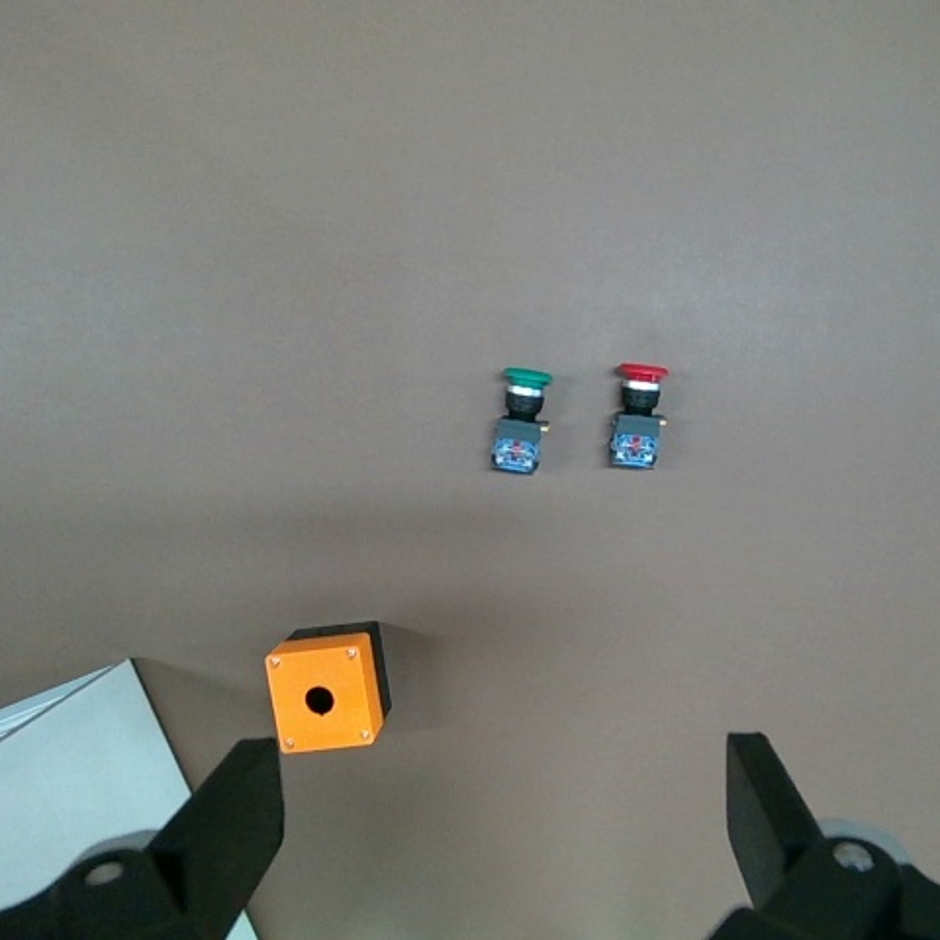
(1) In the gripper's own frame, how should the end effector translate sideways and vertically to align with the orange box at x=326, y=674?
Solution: left 15.6 cm; down 13.6 cm
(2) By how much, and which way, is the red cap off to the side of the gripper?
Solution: right 7.8 cm
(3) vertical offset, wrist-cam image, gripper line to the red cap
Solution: up 8.7 cm
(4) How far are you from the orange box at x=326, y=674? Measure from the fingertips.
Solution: 43.9 cm
